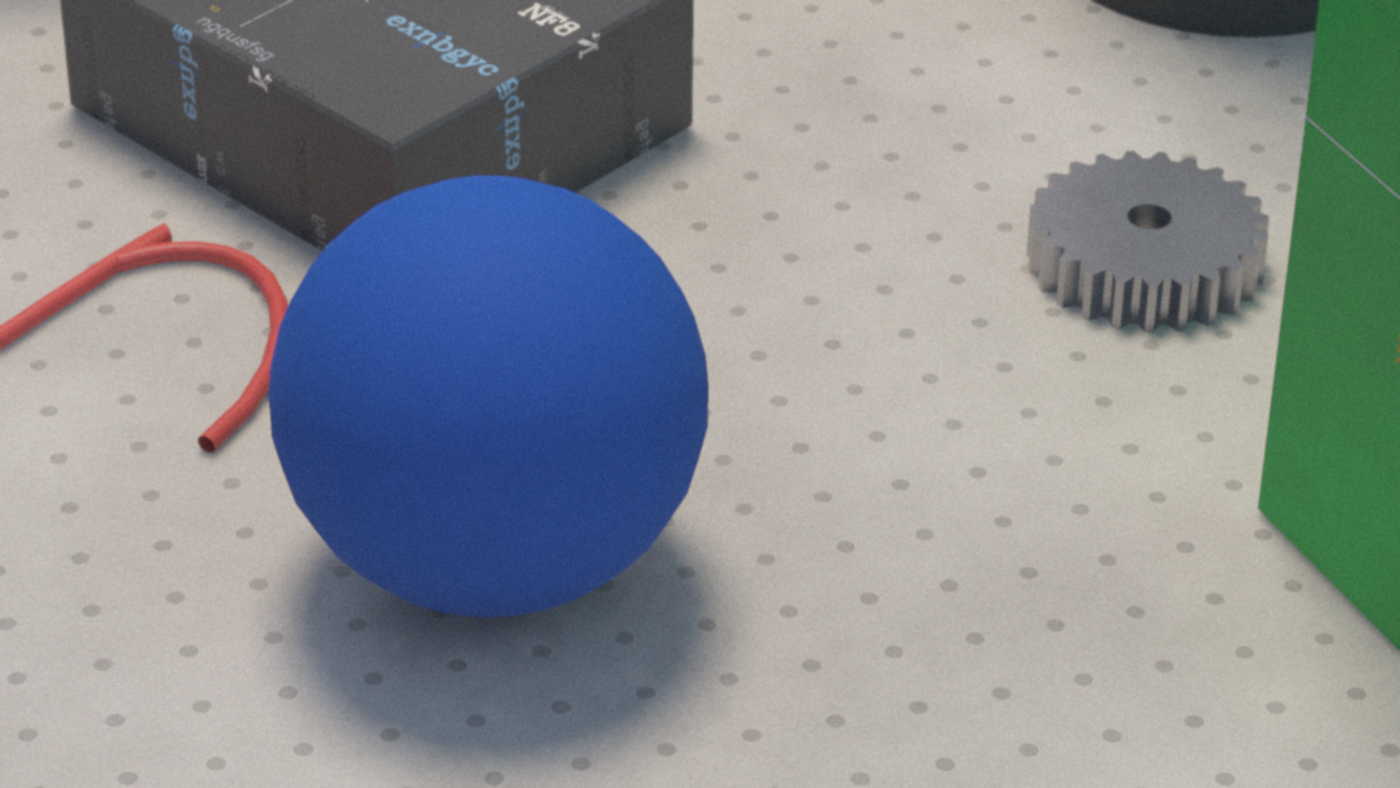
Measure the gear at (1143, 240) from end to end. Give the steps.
True size ≈ 4.0 cm
Edge pixels: (1028, 227), (1265, 255)
Size in the image = √((1265 - 1028)² + (255 - 227)²) = 239 px
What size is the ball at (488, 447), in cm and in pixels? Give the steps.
True size ≈ 6.5 cm
Edge pixels: (488, 176), (488, 616)
Size in the image = 616 - 176 = 440 px
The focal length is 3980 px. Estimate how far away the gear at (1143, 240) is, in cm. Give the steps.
Distance = focal length × true size / size in the image = 3980 × 4.0 / 239 = 66.6 cm
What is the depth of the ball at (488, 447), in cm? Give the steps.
Distance = focal length × true size / size in the image = 3980 × 6.5 / 440 = 58.8 cm
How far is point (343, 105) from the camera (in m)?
0.672
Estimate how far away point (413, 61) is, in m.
0.683
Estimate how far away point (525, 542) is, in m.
0.579
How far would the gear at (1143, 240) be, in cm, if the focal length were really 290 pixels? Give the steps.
Distance = focal length × true size / size in the image = 290 × 4.0 / 239 = 4.9 cm
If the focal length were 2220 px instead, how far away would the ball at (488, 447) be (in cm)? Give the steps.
Distance = focal length × true size / size in the image = 2220 × 6.5 / 440 = 32.8 cm
